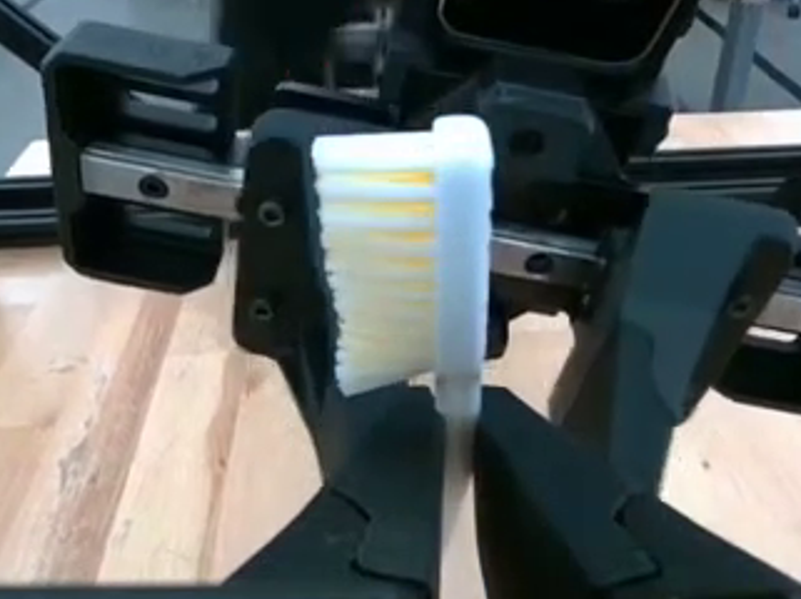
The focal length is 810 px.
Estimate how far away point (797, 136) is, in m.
0.644
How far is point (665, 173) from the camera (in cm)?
58.5
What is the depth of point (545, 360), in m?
0.442
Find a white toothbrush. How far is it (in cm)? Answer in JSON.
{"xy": [383, 278], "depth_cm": 9.9}
